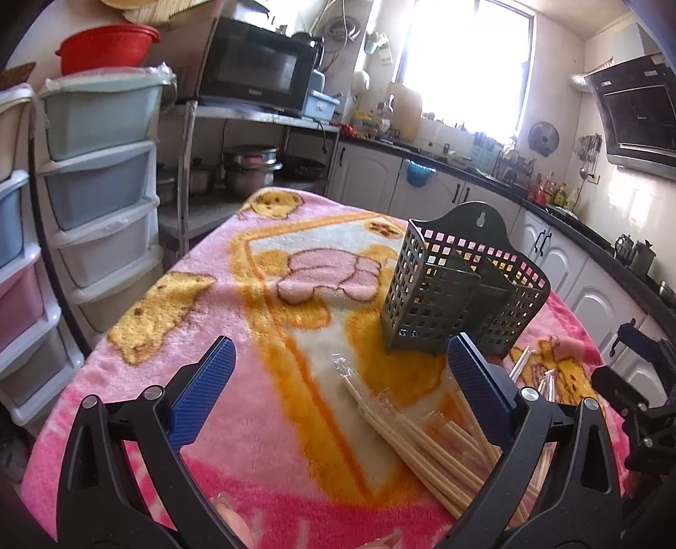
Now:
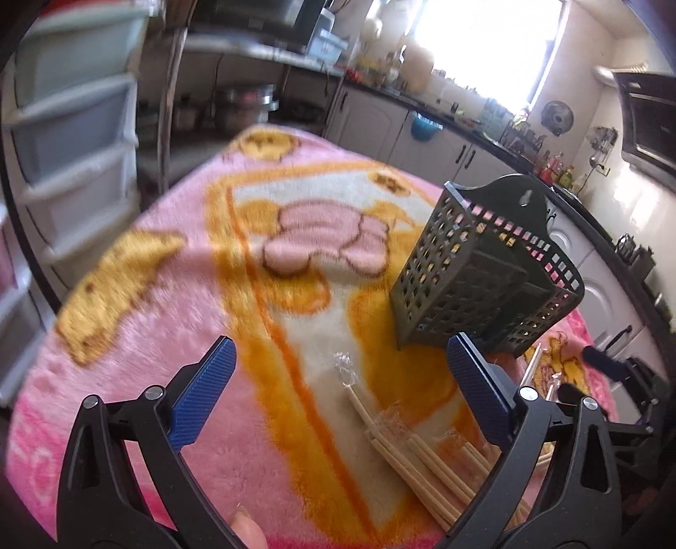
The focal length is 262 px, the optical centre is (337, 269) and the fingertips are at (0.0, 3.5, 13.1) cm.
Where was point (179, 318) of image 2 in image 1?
[214, 333]
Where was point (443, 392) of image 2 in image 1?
[428, 384]
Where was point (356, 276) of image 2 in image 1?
[351, 302]
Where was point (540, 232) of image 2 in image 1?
[504, 246]
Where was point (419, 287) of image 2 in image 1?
[397, 302]
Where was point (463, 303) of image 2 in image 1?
[431, 308]
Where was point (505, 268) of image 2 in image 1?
[463, 275]
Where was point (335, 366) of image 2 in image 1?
[334, 364]
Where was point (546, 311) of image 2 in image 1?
[516, 310]
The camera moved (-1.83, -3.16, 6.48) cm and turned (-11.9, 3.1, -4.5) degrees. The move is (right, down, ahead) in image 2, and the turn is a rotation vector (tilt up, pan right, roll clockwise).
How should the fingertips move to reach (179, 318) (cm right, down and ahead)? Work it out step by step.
In image 1: (214, 333)
Lens distortion: large, but it has little effect on this depth
Without the rotation = (214, 333) rotated by (11.9, -3.1, 4.5) degrees = (197, 268)
Disparity in y = 268 - 318 = -50 px
Pixels from centre = 268 - 269 = -1 px
Depth = (focal length * move down - pixels from centre * move ahead) / disparity = (262 * (-3.16) - (-1) * 6.48) / (-50) = (-827.92 - (-6.48)) / (-50) = -821.44 / (-50) = 16.4 cm
Right of the camera: about -11.6 cm
Down from the camera: about 3.6 cm
Offset = (right, down, depth) - fingertips = (-11.6, 3.6, 16.4) - (0.0, 3.5, 13.1) = (-11.6, 0.1, 3.3) cm
Would the fingertips close on that exact spot? no
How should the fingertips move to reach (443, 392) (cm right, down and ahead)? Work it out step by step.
In image 1: (428, 384)
Lens distortion: large, but it has little effect on this depth
Without the rotation = (428, 384) rotated by (11.9, -3.1, 4.5) degrees = (400, 328)
Disparity in y = 328 - 392 = -64 px
Pixels from centre = 328 - 269 = 59 px
Depth = (focal length * move down - pixels from centre * move ahead) / disparity = (262 * (-3.16) - 59 * 6.48) / (-64) = (-827.92 - 382.32) / (-64) = -1210.24 / (-64) = 18.9 cm
Right of the camera: about 8.9 cm
Down from the camera: about 10.4 cm
Offset = (right, down, depth) - fingertips = (8.9, 10.4, 18.9) - (0.0, 3.5, 13.1) = (8.9, 6.9, 5.8) cm
Would the fingertips close on that exact spot? no
